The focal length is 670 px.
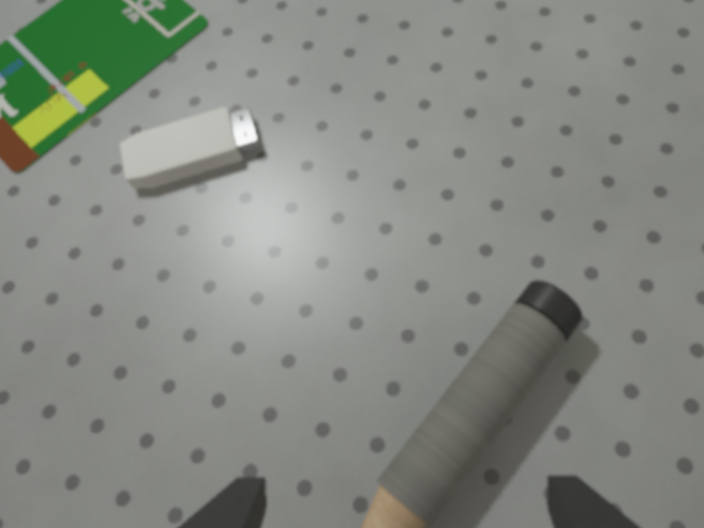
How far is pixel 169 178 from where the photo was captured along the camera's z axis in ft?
0.720

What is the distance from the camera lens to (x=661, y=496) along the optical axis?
0.165 meters

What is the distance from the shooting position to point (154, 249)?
21.4 centimetres

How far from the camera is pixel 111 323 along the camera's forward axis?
206 millimetres

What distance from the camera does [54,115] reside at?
0.239 m

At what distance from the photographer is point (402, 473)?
16.1 cm

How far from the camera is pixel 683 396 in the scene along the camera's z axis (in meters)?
0.173

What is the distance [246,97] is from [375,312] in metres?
0.091

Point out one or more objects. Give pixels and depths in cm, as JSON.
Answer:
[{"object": "card", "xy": [72, 61], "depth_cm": 24.7}, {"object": "marker", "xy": [463, 425], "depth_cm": 16.2}, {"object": "plug", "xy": [188, 147], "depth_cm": 21.7}]

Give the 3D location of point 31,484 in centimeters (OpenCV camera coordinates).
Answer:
(-8.8, 6.0, 19.1)

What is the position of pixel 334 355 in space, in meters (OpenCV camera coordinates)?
(-0.005, 0.026, 0.192)

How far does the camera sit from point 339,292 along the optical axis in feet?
0.653
